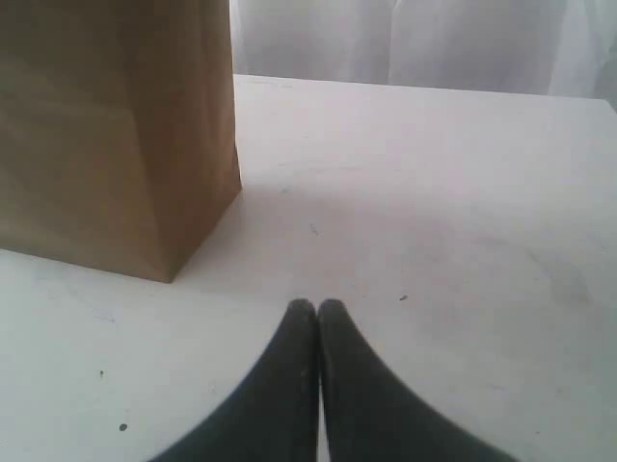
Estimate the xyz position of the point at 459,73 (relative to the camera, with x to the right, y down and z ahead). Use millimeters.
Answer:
(242, -217, 758)

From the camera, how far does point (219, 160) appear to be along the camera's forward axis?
39.6cm

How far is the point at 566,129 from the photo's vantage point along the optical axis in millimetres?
602

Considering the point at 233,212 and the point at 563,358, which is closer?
the point at 563,358

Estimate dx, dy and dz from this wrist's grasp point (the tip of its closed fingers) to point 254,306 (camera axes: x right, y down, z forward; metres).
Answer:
(-0.040, 0.036, 0.224)

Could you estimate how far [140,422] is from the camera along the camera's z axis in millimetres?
270

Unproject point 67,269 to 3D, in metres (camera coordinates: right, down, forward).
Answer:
(-0.186, 0.046, 0.372)

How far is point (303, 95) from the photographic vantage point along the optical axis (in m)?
0.675

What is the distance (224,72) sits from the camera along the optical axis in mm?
364

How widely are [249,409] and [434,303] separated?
29.8 centimetres

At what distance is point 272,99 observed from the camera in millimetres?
664

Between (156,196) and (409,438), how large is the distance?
29.1 centimetres

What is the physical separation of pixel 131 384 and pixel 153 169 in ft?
0.442

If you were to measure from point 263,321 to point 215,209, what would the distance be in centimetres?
12.6

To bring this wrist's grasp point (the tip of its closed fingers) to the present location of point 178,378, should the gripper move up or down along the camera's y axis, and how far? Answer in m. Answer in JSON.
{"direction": "down", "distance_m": 0.070}

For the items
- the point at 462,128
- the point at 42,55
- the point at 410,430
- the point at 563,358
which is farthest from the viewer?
the point at 462,128

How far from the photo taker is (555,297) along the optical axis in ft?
1.170

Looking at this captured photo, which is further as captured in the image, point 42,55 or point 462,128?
point 462,128

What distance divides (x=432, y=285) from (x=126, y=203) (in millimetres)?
230

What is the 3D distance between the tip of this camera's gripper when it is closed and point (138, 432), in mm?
196

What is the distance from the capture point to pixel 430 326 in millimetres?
331

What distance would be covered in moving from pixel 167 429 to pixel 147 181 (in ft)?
0.497

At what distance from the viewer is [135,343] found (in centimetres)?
31.6

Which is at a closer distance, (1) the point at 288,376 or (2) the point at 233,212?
(1) the point at 288,376

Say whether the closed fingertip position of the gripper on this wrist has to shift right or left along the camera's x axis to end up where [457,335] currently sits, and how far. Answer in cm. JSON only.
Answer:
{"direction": "right", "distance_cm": 10.1}

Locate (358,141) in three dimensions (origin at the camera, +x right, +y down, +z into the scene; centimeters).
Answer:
(6.0, -8.1, 56.1)

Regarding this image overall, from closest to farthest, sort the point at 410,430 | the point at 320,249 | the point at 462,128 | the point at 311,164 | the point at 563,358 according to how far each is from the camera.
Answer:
the point at 410,430 < the point at 563,358 < the point at 320,249 < the point at 311,164 < the point at 462,128
